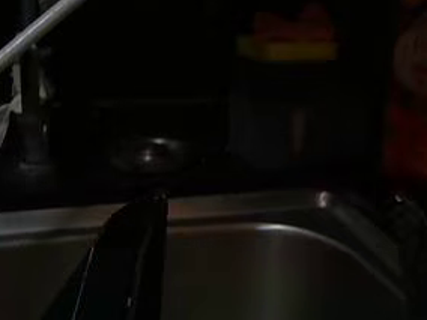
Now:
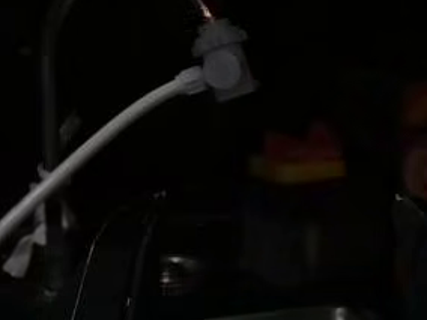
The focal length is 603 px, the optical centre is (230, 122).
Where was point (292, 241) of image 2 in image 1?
[278, 123]
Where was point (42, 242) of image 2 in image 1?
[19, 110]
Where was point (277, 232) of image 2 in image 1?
[263, 113]
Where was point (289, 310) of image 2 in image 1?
[272, 192]
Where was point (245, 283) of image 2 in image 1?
[229, 165]
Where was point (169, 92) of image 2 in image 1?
out of view
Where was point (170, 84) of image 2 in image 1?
out of view
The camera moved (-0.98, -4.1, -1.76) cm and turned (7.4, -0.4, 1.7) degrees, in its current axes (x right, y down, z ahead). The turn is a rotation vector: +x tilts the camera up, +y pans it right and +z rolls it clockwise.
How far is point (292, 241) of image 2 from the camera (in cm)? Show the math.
In image 1: (278, 123)
Lens distortion: small
Without the rotation = (278, 123) rotated by (-7.4, 0.4, -1.7) degrees = (284, 200)
Parallax in y = 200 − 241 = -41 px
Pixels from centre = 200 − 122 = 78 px
Depth = (focal length × move down − pixels from centre × move ahead) / parallax = (603 × (-4.1) − 78 × (-1.76)) / (-41) = (-2472.3 − (-137.28)) / (-41) = -2335.02 / (-41) = 57.0 cm
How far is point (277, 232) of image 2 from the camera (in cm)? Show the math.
In image 1: (263, 113)
Lens distortion: small
Without the rotation = (263, 113) rotated by (-7.4, 0.4, -1.7) degrees = (268, 190)
Parallax in y = 190 − 232 = -42 px
Pixels from centre = 190 − 122 = 68 px
Depth = (focal length × move down − pixels from centre × move ahead) / parallax = (603 × (-4.1) − 68 × (-1.76)) / (-42) = (-2472.3 − (-119.68)) / (-42) = -2352.62 / (-42) = 56.0 cm
